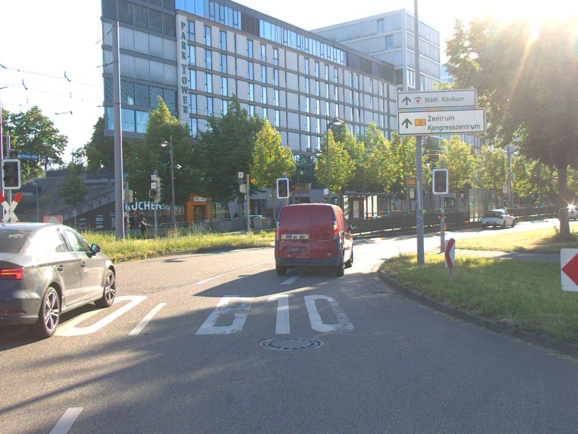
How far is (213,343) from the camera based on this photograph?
7.54 meters

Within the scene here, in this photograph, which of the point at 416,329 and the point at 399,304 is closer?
the point at 416,329

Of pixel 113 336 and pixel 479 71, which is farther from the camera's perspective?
pixel 479 71

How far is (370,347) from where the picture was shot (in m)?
7.18

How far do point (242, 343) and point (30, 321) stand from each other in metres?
2.47

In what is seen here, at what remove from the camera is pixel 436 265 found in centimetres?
1568

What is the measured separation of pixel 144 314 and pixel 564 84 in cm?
1905

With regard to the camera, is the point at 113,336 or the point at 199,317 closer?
the point at 113,336

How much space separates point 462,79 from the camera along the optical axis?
2432 centimetres

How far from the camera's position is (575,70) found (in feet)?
70.3

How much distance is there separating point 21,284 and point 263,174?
136ft

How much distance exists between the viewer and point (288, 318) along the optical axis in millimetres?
9215

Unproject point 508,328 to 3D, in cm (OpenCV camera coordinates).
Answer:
(284, 137, 783)

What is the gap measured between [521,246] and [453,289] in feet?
48.0

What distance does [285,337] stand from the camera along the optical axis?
25.6ft

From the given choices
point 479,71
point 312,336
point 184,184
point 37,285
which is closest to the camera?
point 37,285

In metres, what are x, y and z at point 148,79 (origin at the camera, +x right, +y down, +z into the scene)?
(-16.44, -15.28, 71.05)

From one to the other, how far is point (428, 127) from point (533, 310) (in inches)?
388

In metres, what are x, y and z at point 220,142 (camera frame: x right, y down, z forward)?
(-6.81, -7.03, 60.69)

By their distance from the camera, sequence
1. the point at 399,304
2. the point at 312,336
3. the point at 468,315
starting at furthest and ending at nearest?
the point at 399,304 → the point at 468,315 → the point at 312,336

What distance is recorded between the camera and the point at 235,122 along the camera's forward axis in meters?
61.4

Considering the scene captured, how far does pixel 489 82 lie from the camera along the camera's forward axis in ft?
76.8

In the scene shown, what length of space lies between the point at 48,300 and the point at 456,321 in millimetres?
5530
